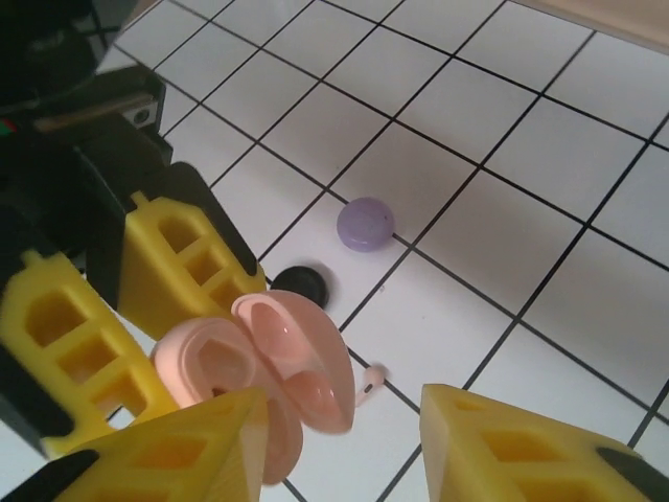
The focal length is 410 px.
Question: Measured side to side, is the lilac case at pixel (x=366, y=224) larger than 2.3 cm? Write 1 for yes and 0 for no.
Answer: 1

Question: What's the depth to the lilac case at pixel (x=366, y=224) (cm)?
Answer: 34.5 cm

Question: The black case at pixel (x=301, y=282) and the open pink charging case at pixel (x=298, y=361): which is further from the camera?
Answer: The black case

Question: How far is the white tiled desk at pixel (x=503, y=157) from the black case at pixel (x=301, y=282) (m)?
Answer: 0.213 m

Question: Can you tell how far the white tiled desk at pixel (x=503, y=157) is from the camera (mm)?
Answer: 370 mm

